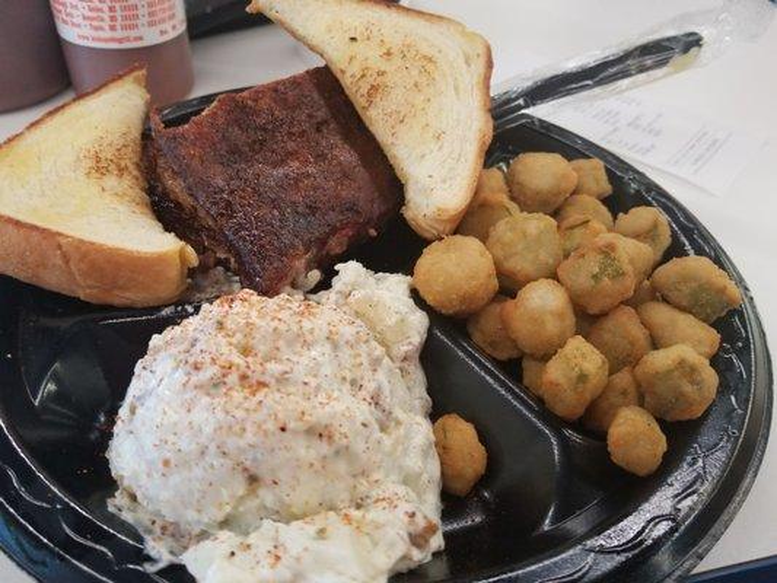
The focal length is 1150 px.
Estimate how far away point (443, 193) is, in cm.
40.0
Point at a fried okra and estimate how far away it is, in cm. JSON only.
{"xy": [697, 287], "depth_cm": 36.8}
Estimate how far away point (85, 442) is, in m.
0.347
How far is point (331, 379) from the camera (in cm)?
33.0
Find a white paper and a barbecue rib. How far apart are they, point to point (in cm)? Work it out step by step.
White paper: at (659, 136), depth ~ 54.5 cm
Barbecue rib: at (271, 178), depth ~ 39.3 cm
Difference in the image plane ~ 17.2 cm
Depth difference = 54.5 - 39.3 = 15.2 cm
Distance = sqrt(difference in the image plane**2 + depth difference**2) = sqrt(17.2**2 + 15.2**2) = 23.0 cm
